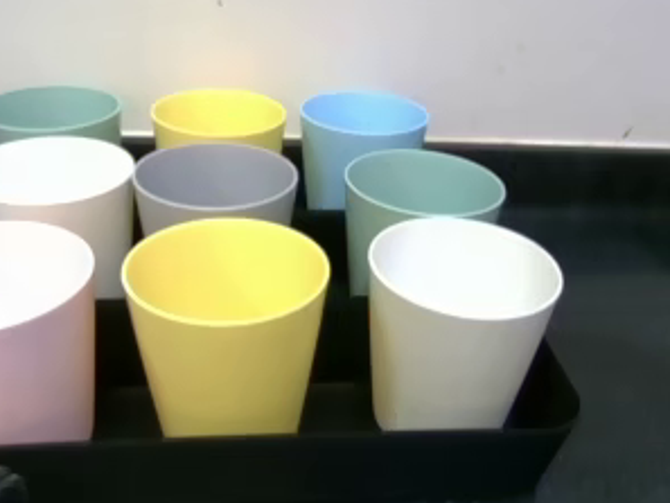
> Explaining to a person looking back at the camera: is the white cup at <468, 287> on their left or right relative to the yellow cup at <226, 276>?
Left.
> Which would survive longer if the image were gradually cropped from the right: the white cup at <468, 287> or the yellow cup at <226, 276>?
The yellow cup.
